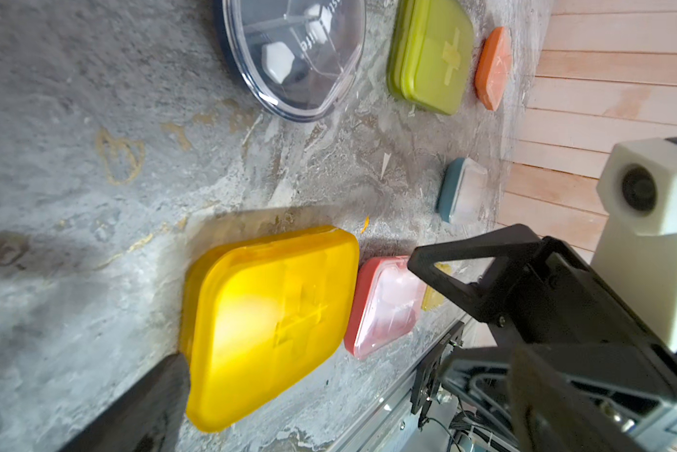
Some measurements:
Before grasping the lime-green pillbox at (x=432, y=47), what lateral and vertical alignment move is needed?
Right by 5.4 centimeters, then up by 6.3 centimeters

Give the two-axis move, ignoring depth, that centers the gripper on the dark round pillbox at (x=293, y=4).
Left by 2.1 centimeters, then up by 8.7 centimeters

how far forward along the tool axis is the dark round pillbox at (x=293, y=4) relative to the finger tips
8.1 centimeters

